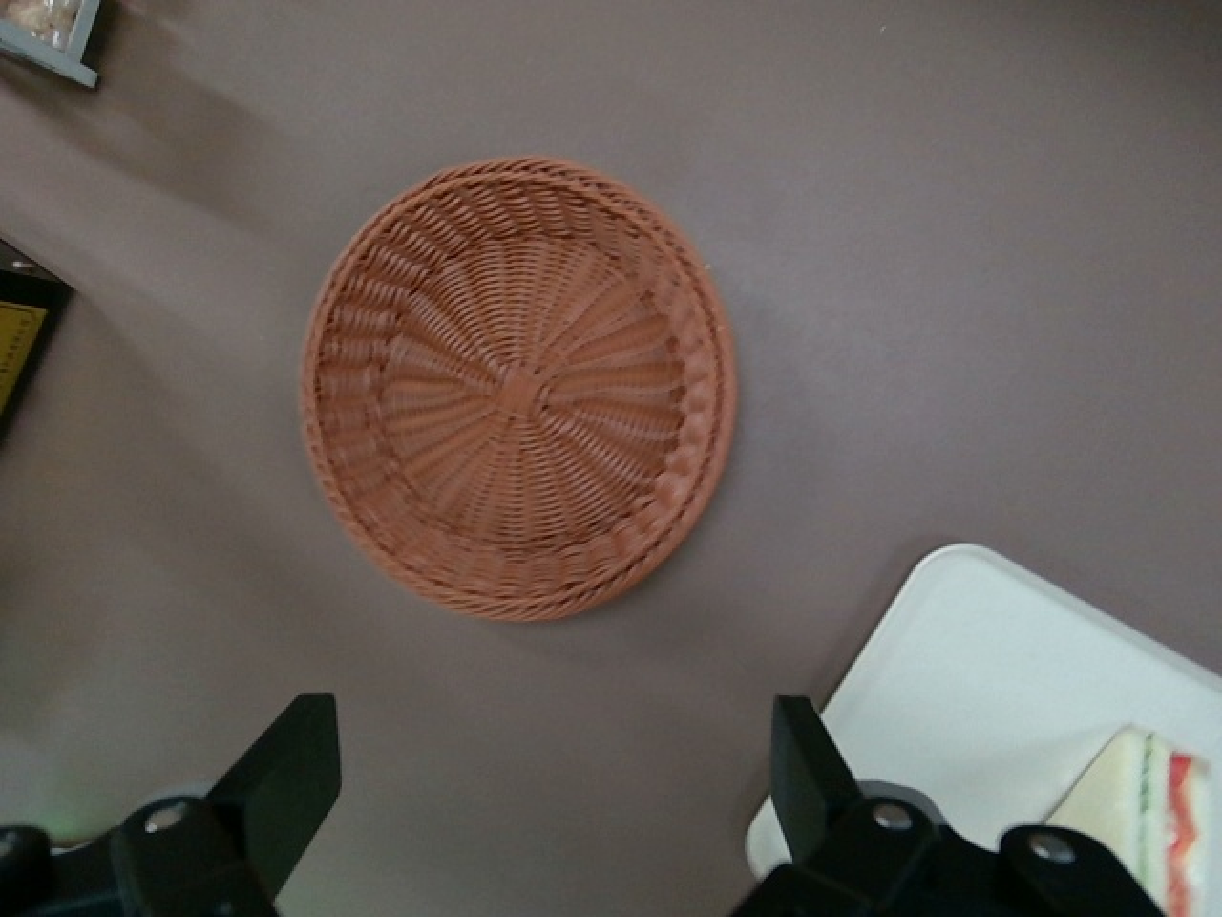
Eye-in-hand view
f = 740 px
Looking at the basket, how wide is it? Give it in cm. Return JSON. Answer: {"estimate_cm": 29.1}
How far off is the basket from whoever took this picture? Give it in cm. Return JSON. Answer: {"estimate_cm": 51.5}
